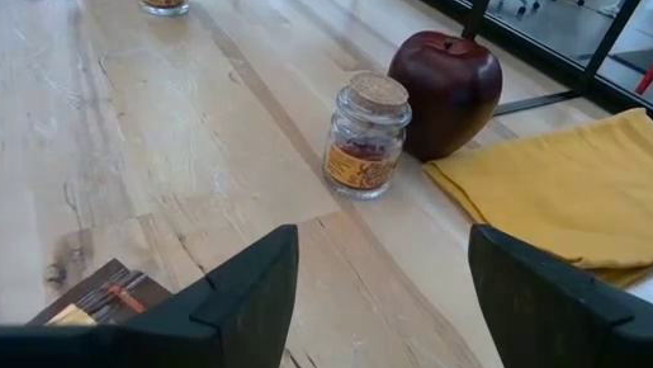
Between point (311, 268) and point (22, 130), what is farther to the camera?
point (22, 130)

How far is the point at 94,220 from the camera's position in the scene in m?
0.190

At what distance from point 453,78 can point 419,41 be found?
3.4 centimetres

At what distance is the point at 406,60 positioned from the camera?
23.0cm

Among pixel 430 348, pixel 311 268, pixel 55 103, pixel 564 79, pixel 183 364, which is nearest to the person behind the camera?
pixel 183 364

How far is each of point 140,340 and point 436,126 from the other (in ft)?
0.703

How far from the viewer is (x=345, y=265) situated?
0.630ft

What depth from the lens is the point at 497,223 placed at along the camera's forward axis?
0.222 m

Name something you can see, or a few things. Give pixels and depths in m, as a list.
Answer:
- jar (367, 138): 0.204 m

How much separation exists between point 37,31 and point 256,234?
24.9cm

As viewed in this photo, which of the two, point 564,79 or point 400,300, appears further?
point 564,79

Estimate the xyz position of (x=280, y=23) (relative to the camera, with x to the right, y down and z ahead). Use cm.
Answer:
(-4.4, -15.6, 39.9)

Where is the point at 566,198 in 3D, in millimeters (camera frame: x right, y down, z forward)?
(151, 9, 249)

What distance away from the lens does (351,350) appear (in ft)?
0.530

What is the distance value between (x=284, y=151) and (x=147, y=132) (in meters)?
0.079

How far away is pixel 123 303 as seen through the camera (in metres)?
0.135

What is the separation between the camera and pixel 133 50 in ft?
1.024

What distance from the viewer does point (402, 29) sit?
1.451 ft
